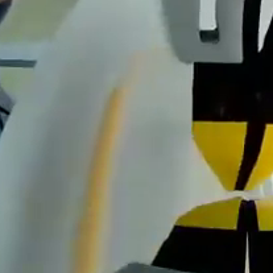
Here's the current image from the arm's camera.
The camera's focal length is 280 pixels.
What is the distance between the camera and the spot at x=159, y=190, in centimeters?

21.1 cm from the camera.

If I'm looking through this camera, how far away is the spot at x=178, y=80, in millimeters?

Estimated at 264 mm.

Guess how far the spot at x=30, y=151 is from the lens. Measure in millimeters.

It's roughly 239 mm from the lens.

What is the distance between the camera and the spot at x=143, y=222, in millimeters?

199 mm from the camera.

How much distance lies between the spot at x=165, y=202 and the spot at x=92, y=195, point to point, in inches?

Straight line: 2.2 in.

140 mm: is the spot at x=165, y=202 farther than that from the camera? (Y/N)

Y

